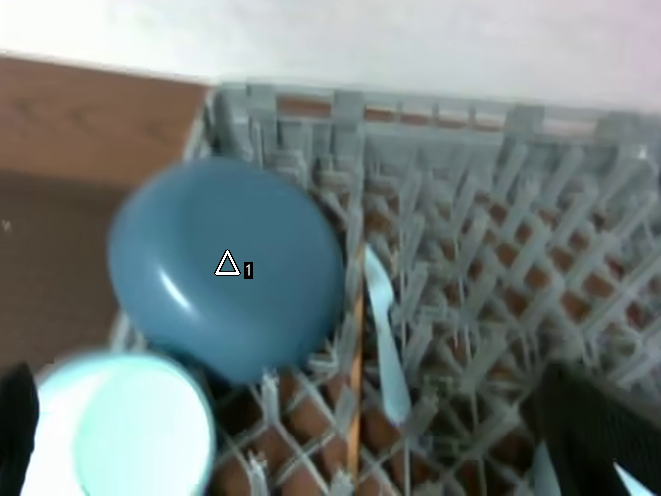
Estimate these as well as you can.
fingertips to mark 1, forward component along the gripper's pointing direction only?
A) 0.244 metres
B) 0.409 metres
A
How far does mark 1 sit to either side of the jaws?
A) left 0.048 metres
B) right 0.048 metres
A
